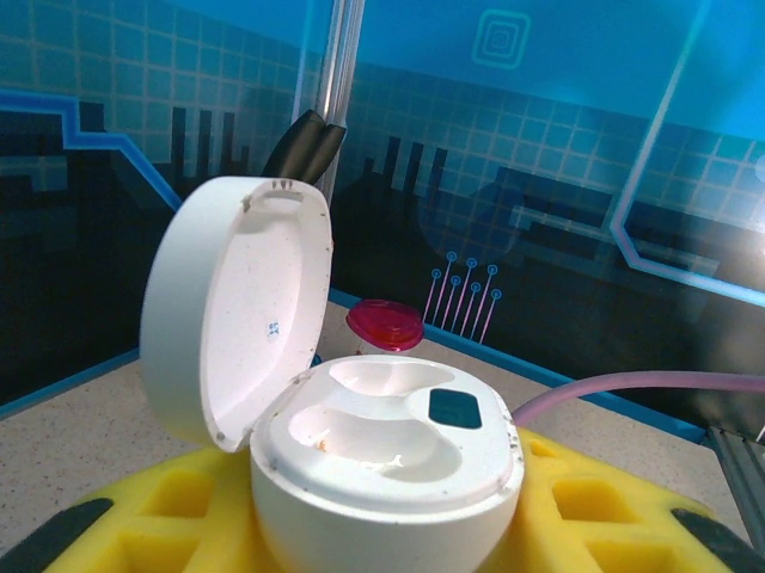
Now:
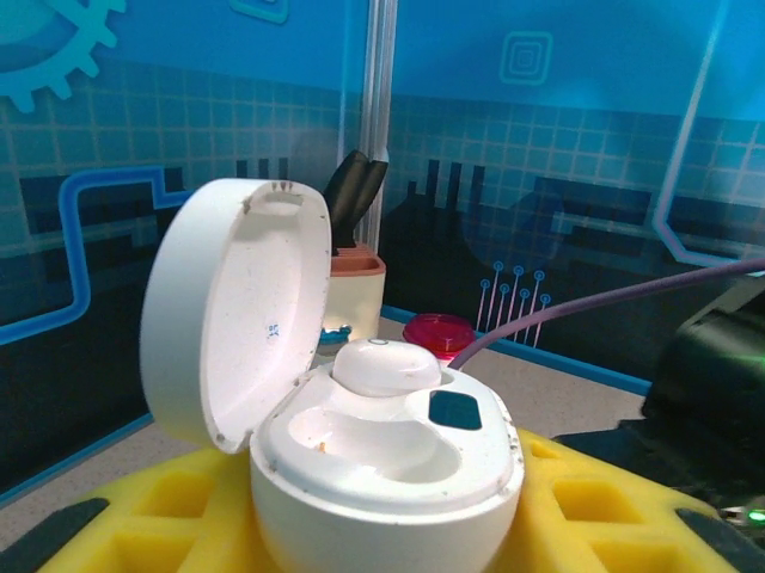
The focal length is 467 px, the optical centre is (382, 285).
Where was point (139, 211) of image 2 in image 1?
[42, 149]
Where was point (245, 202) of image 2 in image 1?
on the gripper
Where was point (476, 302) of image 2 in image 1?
[425, 292]
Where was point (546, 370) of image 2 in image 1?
[491, 368]
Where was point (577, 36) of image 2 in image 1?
[556, 23]
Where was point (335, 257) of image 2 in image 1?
hidden
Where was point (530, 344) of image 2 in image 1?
[476, 339]
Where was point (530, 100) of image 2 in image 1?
[501, 85]
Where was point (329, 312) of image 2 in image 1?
hidden
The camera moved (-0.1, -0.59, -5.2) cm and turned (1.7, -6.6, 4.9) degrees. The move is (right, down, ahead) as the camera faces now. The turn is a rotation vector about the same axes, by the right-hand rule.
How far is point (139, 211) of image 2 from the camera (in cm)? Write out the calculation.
Same point in image 1: (42, 149)
Lens distortion: small
Without the rotation = (42, 149) rotated by (-1.7, 6.6, -4.9) degrees = (111, 198)
Parallax in x = 111 - 139 = -28 px
Pixels from centre = 111 - 382 = -271 px
Depth = (focal length * move right - pixels from centre * move ahead) / parallax = (467 * (-0.1) - (-271) * (-5.2)) / (-28) = (-46.7 - 1409.2) / (-28) = -1455.9 / (-28) = 52.0 cm
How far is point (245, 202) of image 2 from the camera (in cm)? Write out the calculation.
Same point in image 1: it moves with the camera, so can't triangulate
Depth by eye ≈ 5.8 cm
